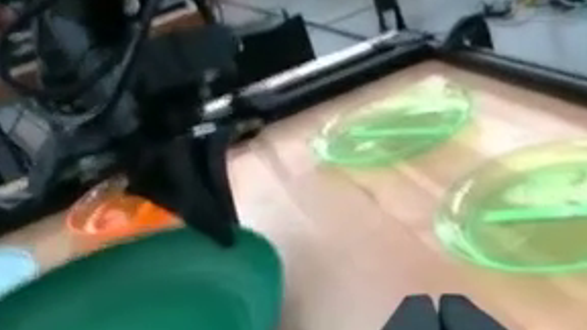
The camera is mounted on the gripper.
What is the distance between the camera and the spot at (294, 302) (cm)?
It's about 42.0 cm away.
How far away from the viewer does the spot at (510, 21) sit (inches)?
About 148.9 in from the camera.
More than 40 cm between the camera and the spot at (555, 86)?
Yes
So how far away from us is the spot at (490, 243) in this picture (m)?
Depth: 0.401 m.
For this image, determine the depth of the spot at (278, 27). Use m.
Roughly 2.674 m from the viewpoint.
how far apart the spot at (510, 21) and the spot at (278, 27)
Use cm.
Close to 174.7 cm.
